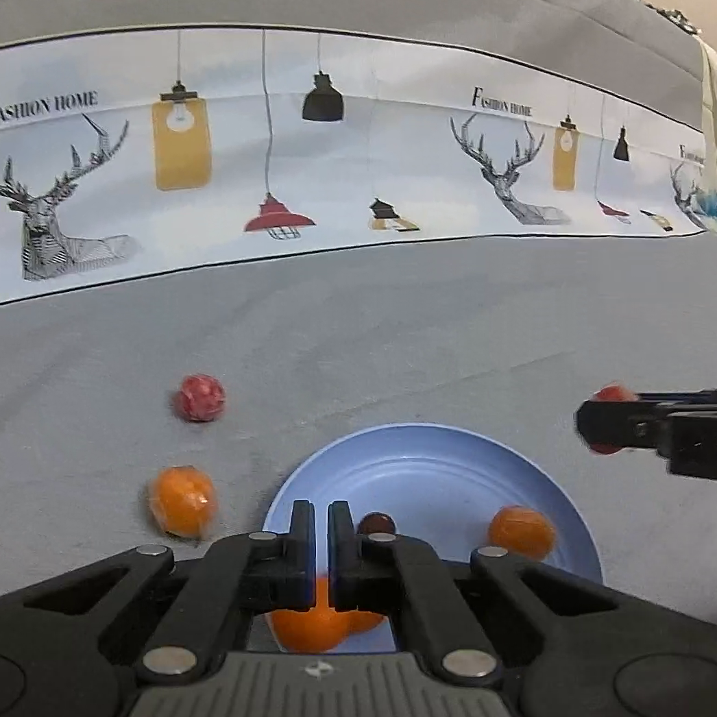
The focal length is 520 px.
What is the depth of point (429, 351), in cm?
43.0
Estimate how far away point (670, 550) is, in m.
0.308
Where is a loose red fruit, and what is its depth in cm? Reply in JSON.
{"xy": [199, 399], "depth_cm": 33.4}
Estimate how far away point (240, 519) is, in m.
0.294
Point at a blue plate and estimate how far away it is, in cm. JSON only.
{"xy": [448, 473], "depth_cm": 33.0}
